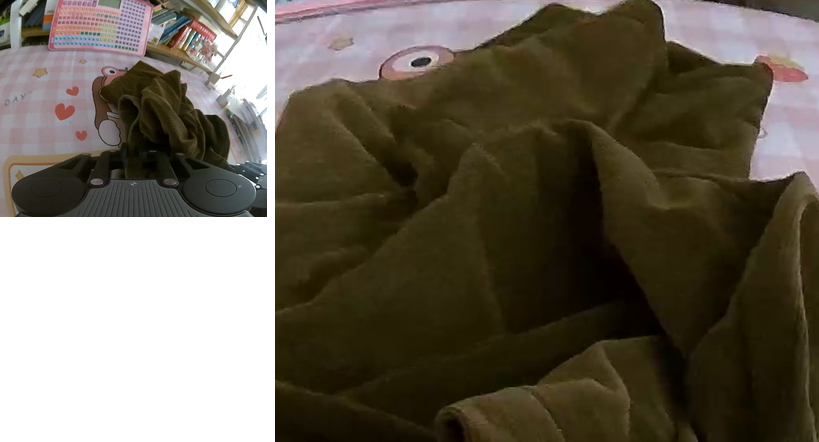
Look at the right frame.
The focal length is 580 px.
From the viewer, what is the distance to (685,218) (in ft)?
0.486

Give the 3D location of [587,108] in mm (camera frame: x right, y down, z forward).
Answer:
(17, -49, 251)

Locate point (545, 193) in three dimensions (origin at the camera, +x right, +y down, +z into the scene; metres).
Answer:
(-0.001, -0.008, 0.183)

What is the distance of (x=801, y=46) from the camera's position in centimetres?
39.7

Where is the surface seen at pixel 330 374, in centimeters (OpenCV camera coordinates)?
(-6.2, 4.1, 15.4)

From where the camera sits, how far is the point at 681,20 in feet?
1.363

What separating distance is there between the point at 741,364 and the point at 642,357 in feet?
0.076

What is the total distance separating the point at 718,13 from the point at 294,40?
1.076 feet

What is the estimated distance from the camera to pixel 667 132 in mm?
247

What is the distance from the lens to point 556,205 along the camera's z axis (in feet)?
0.598

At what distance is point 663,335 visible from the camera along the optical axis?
138 mm

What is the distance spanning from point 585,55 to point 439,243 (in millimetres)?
135

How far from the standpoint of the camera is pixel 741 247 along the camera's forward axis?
144mm

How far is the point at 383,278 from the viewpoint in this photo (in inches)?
6.46

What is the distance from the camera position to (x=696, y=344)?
0.434ft

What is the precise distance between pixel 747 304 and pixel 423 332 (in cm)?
8.8
